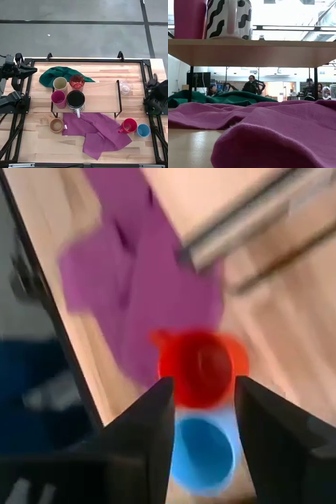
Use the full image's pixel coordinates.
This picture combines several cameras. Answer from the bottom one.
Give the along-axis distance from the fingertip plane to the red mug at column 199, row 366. approximately 26.9 cm
